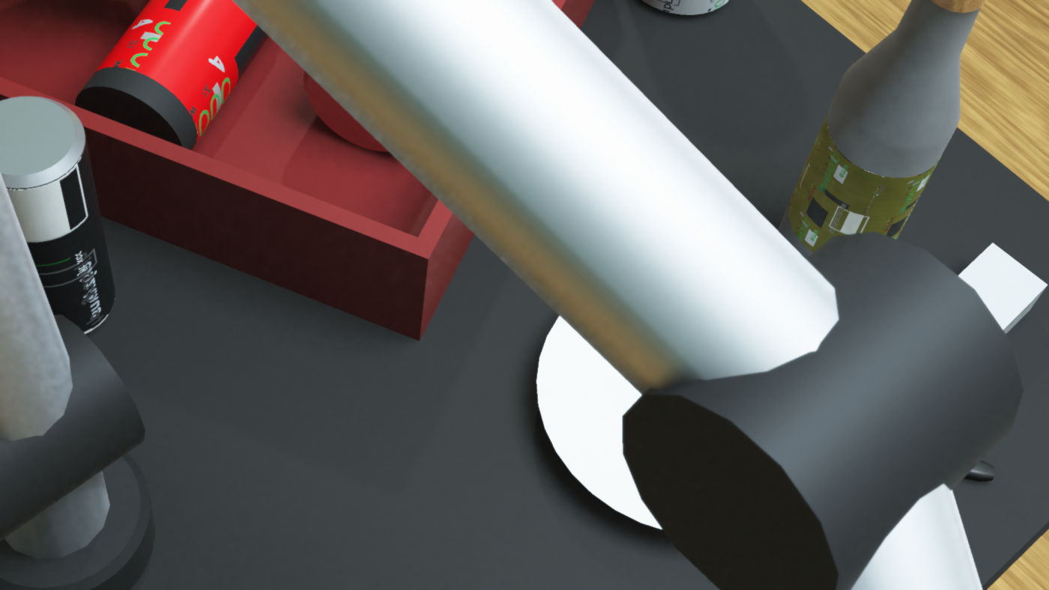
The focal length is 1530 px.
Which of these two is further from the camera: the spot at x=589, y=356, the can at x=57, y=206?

spot at x=589, y=356

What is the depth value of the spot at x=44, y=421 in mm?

593

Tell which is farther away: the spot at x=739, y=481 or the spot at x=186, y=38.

spot at x=186, y=38

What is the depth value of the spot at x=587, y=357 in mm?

793

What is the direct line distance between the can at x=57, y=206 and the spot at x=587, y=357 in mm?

275

